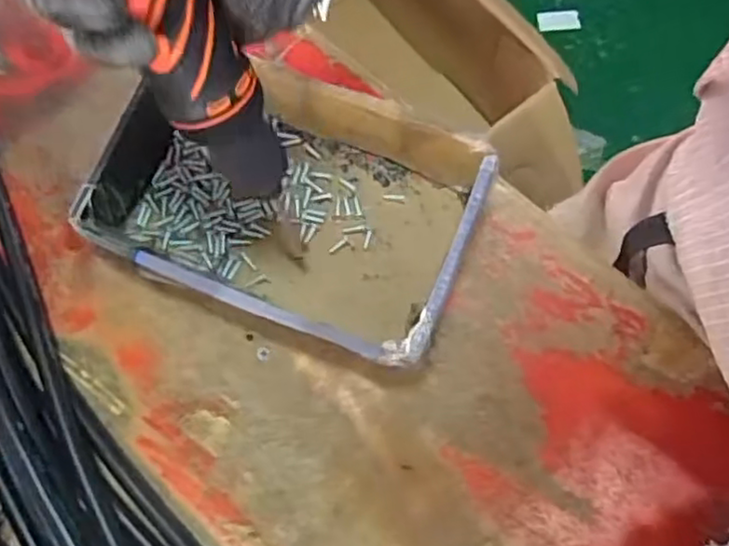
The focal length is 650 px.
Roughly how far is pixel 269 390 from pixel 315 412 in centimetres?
2.9

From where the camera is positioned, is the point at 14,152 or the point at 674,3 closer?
the point at 14,152

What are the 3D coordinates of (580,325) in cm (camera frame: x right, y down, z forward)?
(12.4, 3.0, 37.3)

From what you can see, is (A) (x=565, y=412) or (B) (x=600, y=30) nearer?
(A) (x=565, y=412)

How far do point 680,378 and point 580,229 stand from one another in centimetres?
16.6

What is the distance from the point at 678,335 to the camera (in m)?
0.370

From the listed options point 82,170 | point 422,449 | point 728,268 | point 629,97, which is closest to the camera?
point 728,268

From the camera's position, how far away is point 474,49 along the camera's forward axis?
107.5cm

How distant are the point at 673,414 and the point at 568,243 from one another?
0.365 feet

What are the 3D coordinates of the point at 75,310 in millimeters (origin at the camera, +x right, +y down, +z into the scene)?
(-173, 23, 389)

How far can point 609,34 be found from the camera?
1338mm

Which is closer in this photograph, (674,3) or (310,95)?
(310,95)

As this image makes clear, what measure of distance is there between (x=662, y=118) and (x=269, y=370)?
43.23 inches

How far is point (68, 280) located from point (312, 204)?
6.08 inches

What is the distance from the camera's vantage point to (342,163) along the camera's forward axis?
0.401 meters

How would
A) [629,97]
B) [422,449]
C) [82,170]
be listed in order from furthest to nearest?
[629,97] → [82,170] → [422,449]

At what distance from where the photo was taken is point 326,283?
1.253 ft

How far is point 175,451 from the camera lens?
1.207 feet

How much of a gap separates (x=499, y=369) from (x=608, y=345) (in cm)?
6.4

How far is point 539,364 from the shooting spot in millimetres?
369

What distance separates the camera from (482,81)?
1122mm

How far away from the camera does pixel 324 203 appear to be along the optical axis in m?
0.393

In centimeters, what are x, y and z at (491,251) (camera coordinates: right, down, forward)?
(7.5, -1.3, 38.6)
